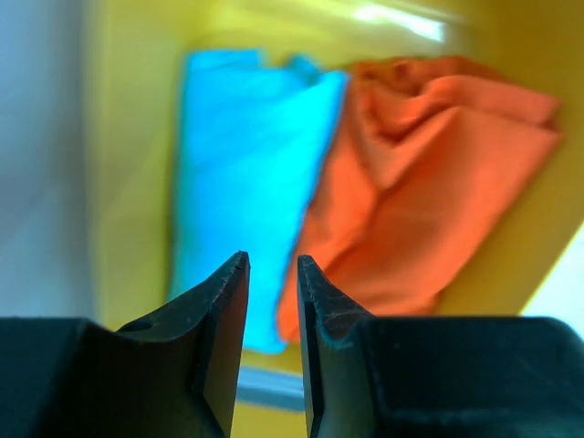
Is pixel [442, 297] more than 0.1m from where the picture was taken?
Yes.
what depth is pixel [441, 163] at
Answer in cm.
Somewhere near 18.6cm.
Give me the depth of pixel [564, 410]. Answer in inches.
Its depth is about 1.2in.
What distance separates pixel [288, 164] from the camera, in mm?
Approximately 208mm.
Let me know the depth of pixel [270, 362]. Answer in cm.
Looks like 28.9cm.
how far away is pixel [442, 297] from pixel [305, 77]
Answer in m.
About 0.157m, straight-line.
